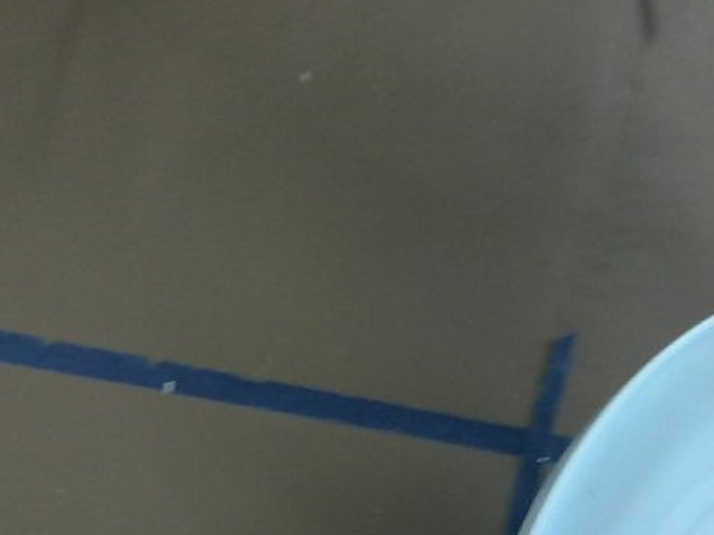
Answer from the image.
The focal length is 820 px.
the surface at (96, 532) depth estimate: 10.4 inches
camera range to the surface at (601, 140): 11.4 inches
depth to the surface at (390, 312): 10.9 inches
